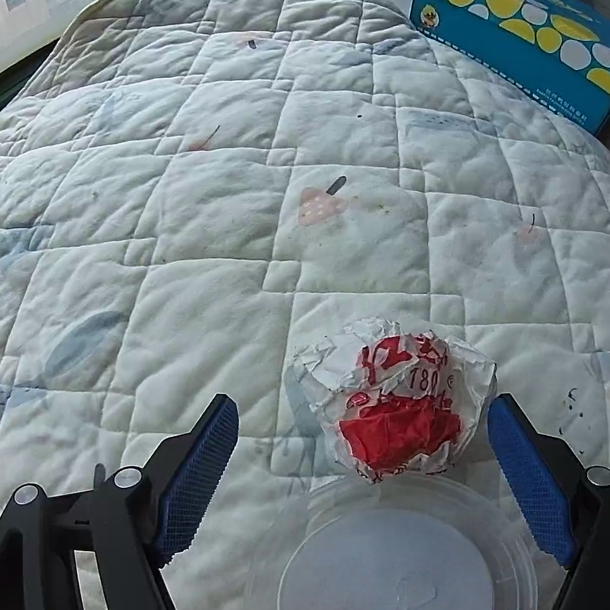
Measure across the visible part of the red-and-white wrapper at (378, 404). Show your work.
True size: about 4.5 cm
Endpoints: (347, 466), (415, 333)
Apparent size = sqrt((415 - 347)^2 + (466 - 333)^2) = 149 px
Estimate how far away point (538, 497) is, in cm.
7.4
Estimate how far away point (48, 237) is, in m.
0.167
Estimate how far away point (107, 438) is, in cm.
12.9
